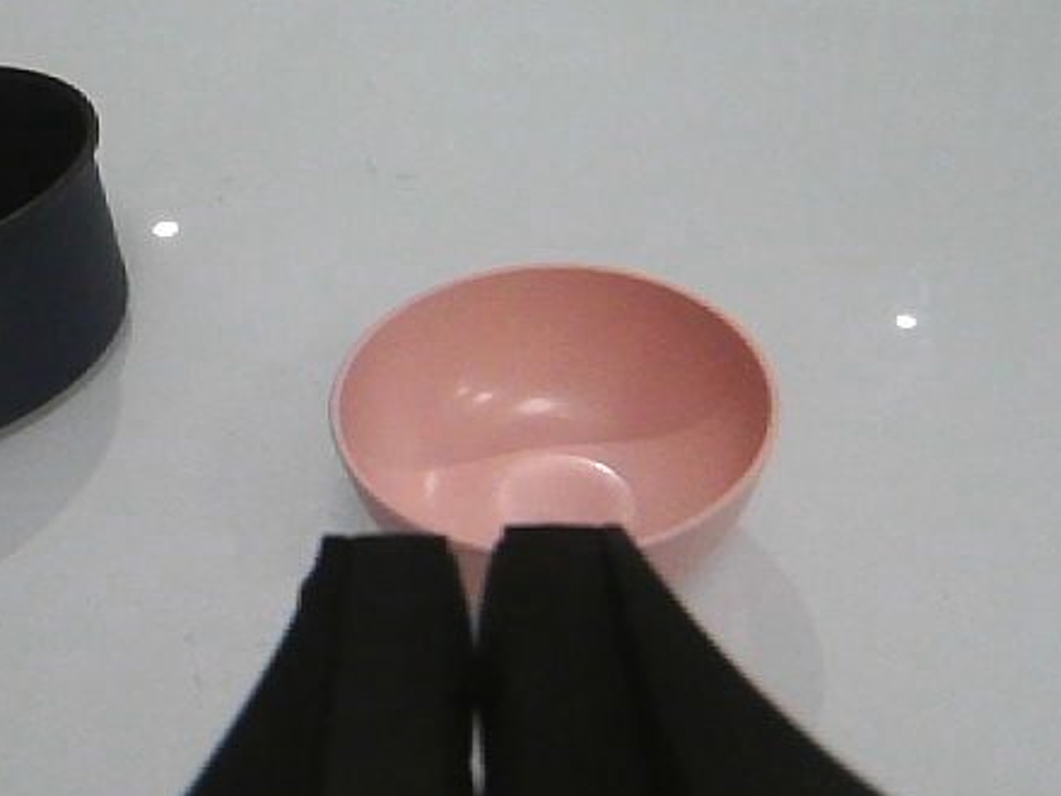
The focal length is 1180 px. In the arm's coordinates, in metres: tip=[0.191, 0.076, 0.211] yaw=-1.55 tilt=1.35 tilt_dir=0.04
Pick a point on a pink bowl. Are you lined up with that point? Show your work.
Pink bowl: pixel (526, 394)
Spot straight below the gripper: (478, 621)
Error right in the image ≈ 0.005 m
Error up in the image ≈ 0.247 m
Image right, in the arm's axes = (cos(yaw), sin(yaw)) = (cos(-1.55), sin(-1.55)) = (0.021, -1.000)
Image up, in the arm's axes = (-sin(yaw), cos(yaw)) = (1.000, 0.021)
Move = error right × image right + error up × image up = 0.005 × (0.021, -1.000) + 0.247 × (1.000, 0.021) = (0.247, 0.000) m
Goal = tip + move = (0.191, 0.076) + (0.247, 0.000) = (0.438, 0.076) m
Distance to move = √(0.247² + 0.000²) = 0.247 m
Lined up (within 0.02 m)? 0.247 ≥ 0.02, so no
